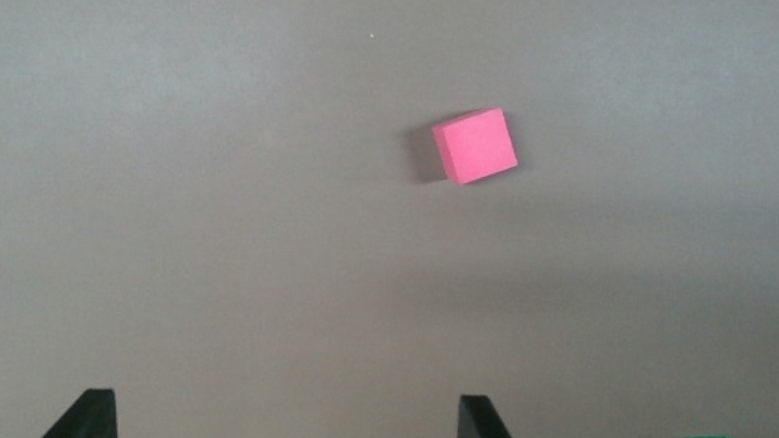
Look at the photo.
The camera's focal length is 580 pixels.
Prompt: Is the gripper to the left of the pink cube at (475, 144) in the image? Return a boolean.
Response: True

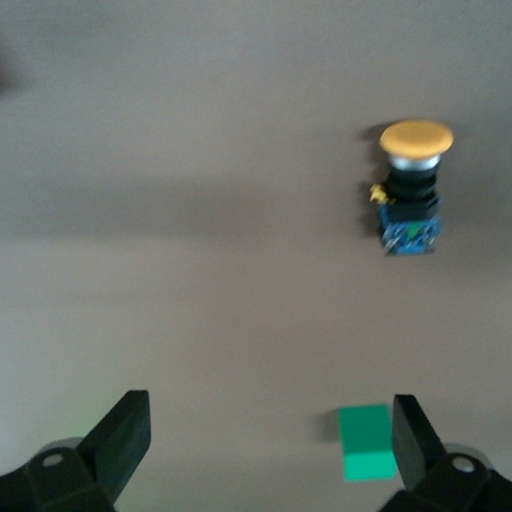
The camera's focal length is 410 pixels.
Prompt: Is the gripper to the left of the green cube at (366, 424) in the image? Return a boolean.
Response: True

